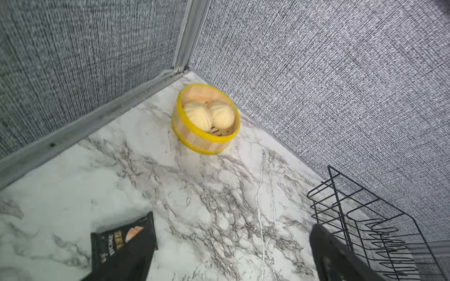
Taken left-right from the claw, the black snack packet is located 15.8 cm to the left.
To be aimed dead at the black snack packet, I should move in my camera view down.
